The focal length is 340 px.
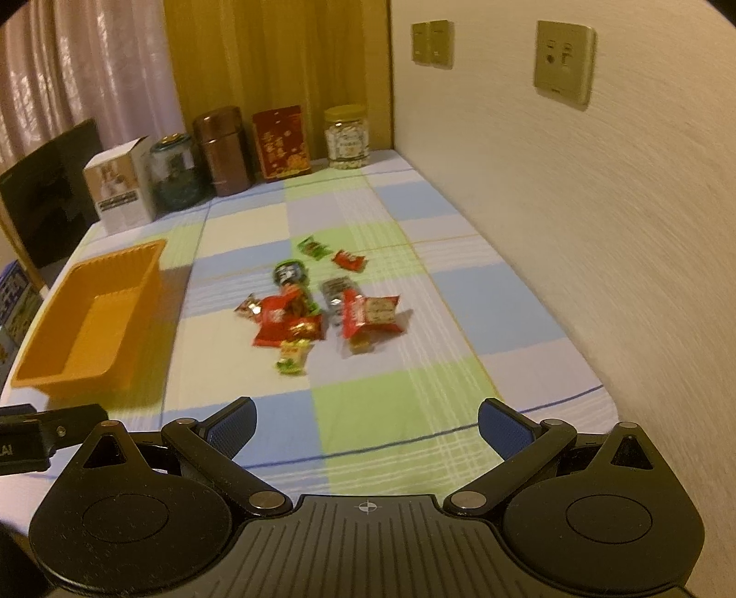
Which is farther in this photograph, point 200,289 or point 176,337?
point 200,289

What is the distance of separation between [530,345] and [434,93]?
0.478 metres

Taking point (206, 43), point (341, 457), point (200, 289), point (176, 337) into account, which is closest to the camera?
point (341, 457)

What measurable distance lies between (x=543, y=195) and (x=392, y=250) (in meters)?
0.230

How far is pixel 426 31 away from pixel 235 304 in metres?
0.575

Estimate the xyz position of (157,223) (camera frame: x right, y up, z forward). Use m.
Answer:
(-0.470, 0.210, 0.641)

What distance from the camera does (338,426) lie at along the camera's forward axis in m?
0.304

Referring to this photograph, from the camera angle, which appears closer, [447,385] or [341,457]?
[341,457]

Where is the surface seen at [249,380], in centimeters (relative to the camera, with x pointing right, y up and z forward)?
(-12.6, -6.7, 34.6)

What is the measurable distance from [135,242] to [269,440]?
569 millimetres

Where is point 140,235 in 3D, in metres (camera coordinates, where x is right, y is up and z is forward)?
(-0.496, 0.178, 0.613)

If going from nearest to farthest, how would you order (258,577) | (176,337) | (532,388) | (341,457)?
(258,577) → (341,457) → (532,388) → (176,337)

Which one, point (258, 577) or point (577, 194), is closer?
point (258, 577)

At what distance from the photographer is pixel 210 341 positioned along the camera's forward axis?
15.38 inches

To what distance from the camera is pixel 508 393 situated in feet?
1.030

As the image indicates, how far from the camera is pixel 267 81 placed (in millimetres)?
622

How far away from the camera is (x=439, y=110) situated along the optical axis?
53.2cm

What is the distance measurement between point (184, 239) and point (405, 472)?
1.862 feet

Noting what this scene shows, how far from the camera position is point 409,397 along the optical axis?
0.322 metres

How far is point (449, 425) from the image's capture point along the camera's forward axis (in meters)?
0.296

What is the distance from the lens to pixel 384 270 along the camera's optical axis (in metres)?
0.464

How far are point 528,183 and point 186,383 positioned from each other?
47.2cm

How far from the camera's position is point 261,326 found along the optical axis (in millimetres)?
376
